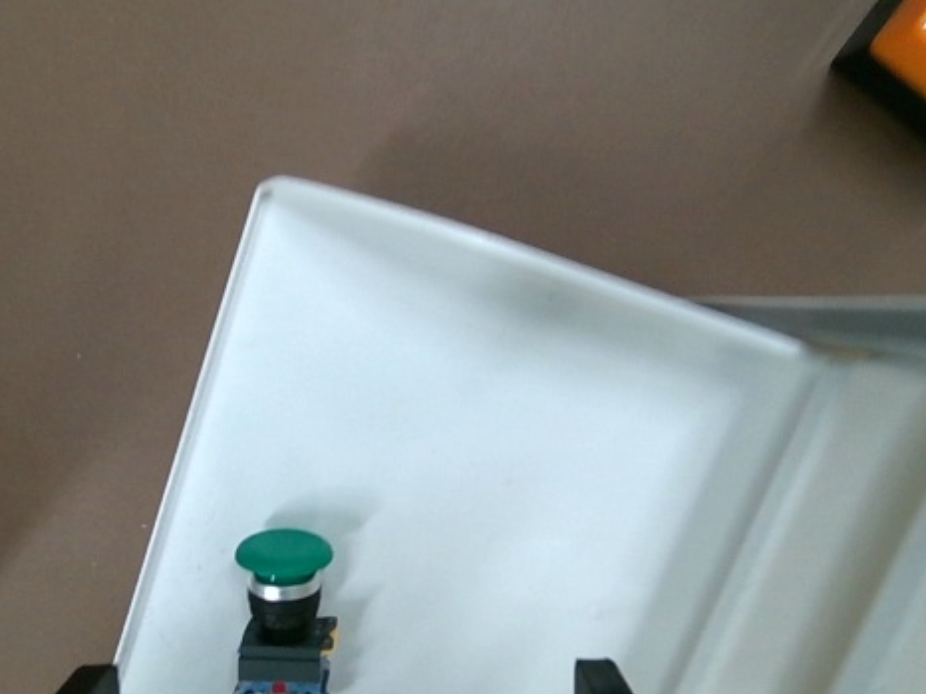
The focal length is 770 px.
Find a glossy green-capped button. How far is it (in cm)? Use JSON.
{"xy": [285, 555], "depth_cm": 30.2}
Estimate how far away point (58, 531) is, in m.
0.410
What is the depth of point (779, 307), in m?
0.303
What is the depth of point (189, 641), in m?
0.337
